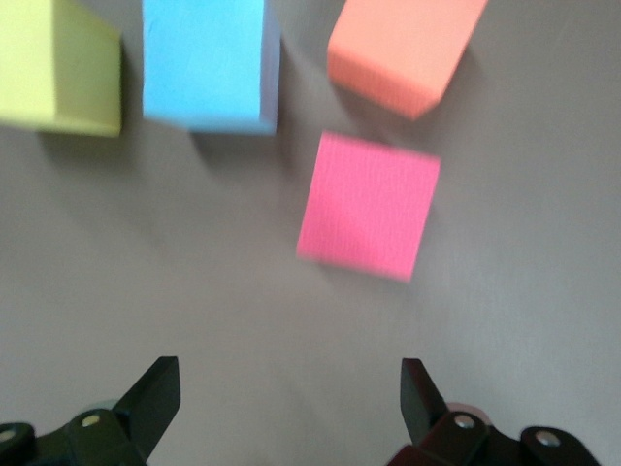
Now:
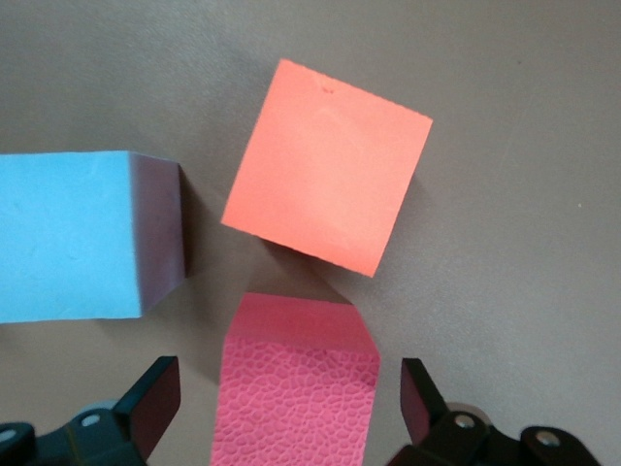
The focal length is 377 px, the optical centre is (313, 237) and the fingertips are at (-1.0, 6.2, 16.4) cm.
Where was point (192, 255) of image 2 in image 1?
[283, 114]
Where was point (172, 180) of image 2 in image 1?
[277, 41]
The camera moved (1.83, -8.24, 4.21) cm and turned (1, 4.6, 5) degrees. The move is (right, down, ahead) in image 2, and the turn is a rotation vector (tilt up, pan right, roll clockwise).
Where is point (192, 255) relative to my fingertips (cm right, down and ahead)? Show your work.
In image 1: (283, 114)
Lens distortion: small
Corrected for the turn = (283, 114) rotated by (-1, -4.6, -5) degrees = (242, 124)
Parallax in y = 124 − 255 = -131 px
Pixels from centre = 124 − 237 = -113 px
Depth = (focal length × move down − pixels from centre × move ahead) / parallax = (377 × (-8.24) − (-113) × 4.21) / (-131) = (-3106.48 − (-475.73)) / (-131) = -2630.75 / (-131) = 20.1 cm
Right of the camera = (x − centre x) × depth / focal length = (192 − 313) × 20.1 / 377 = -6.5 cm
Down from the camera = (y − centre y) × depth / focal length = (255 − 237) × 20.1 / 377 = 1.0 cm
From the fingertips = (right, down, depth) − fingertips = (-6.5, 1.0, 20.1) − (-1.0, 6.2, 16.4) = (-5.5, -5.2, 3.7) cm
Between the fingers? no
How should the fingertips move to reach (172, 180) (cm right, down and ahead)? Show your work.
In image 1: (277, 41)
Lens distortion: small
Corrected for the turn = (277, 41) rotated by (-1, -4.6, -5) degrees = (230, 52)
Parallax in y = 52 − 180 = -128 px
Pixels from centre = 52 − 237 = -185 px
Depth = (focal length × move down − pixels from centre × move ahead) / parallax = (377 × (-8.24) − (-185) × 4.21) / (-128) = (-3106.48 − (-778.85)) / (-128) = -2327.63 / (-128) = 18.2 cm
Right of the camera = (x − centre x) × depth / focal length = (172 − 313) × 18.2 / 377 = -6.8 cm
Down from the camera = (y − centre y) × depth / focal length = (180 − 237) × 18.2 / 377 = -2.8 cm
From the fingertips = (right, down, depth) − fingertips = (-6.8, -2.8, 18.2) − (-1.0, 6.2, 16.4) = (-5.8, -9.0, 1.8) cm
Between the fingers? no
